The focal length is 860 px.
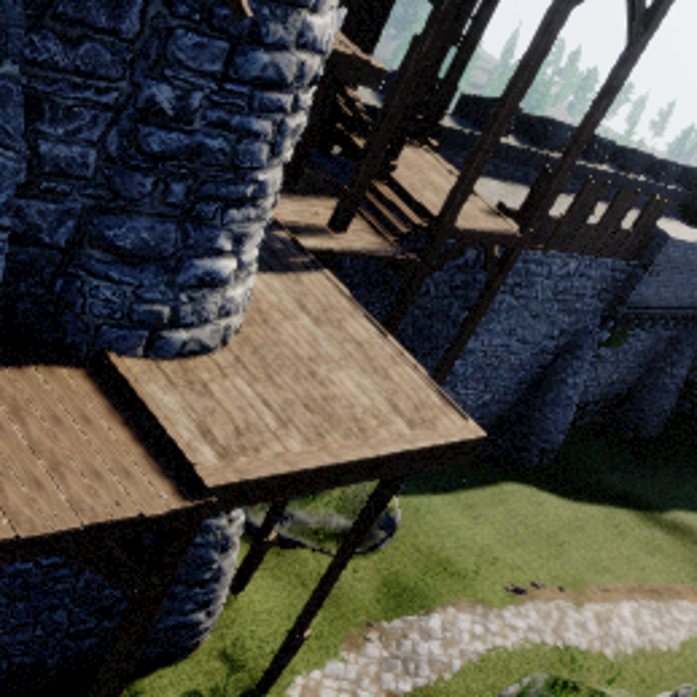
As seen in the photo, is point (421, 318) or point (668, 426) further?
point (668, 426)

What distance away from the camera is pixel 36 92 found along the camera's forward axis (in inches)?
356

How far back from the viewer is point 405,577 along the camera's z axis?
19.6 meters

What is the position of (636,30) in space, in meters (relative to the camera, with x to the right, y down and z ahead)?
(5.90, -6.25, 18.19)

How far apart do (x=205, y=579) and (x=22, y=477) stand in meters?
5.59

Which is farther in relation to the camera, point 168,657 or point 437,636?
point 437,636

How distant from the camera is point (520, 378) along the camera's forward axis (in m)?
28.2

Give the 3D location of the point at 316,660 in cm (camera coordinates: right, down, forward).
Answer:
(-62, 602, 1601)

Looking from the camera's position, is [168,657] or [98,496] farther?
[168,657]

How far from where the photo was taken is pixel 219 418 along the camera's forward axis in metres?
10.6

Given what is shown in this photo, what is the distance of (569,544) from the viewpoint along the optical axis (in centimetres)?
2486

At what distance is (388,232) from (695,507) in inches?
728

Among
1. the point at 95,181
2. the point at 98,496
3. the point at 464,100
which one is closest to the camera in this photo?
the point at 98,496

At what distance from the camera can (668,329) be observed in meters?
33.6

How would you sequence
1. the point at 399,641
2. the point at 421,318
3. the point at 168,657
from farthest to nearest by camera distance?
the point at 421,318 > the point at 399,641 > the point at 168,657

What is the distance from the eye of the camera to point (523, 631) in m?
18.4

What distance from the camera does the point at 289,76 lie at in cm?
1034

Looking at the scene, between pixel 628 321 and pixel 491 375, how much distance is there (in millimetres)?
7015

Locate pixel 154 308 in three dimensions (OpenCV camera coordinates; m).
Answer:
(-2.22, -0.38, 10.85)

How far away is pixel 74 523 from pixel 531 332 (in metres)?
20.1

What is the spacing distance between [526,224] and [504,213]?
52.5 inches

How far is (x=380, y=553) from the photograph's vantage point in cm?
2034

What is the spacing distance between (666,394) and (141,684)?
88.1 feet
